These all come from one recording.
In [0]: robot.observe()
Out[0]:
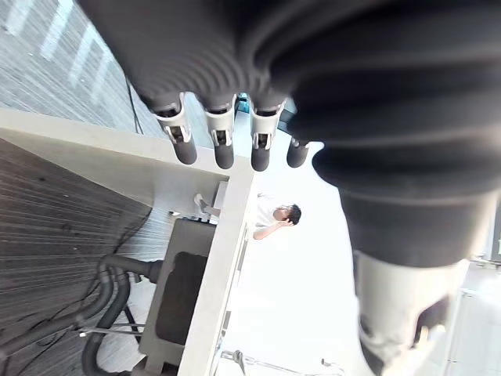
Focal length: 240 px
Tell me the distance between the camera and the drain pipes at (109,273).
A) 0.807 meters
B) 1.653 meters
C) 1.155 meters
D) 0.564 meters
A
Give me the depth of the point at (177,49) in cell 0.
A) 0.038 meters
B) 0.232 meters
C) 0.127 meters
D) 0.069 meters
D
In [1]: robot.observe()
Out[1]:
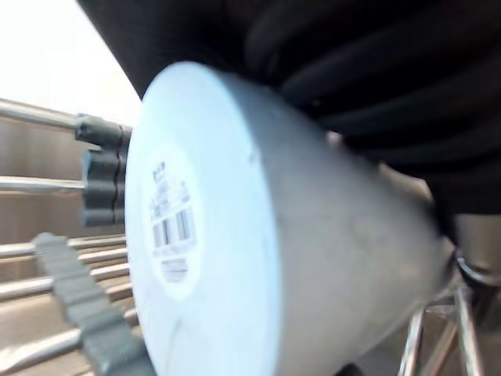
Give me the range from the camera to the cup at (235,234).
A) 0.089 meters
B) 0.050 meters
B
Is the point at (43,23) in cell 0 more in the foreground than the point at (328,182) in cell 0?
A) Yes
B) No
B
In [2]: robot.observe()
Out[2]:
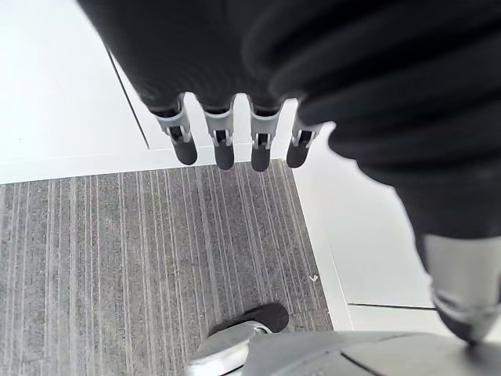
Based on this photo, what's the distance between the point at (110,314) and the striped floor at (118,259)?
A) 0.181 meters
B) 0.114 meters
B
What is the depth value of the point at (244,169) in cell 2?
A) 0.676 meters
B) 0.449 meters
A
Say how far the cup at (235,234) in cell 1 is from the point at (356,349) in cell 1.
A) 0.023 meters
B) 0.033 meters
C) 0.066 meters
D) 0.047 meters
D
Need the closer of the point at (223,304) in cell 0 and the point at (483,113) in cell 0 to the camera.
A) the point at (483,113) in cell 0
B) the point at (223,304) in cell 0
A
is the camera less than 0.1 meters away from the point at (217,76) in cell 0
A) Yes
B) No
A
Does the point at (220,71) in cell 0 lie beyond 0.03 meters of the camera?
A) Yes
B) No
A
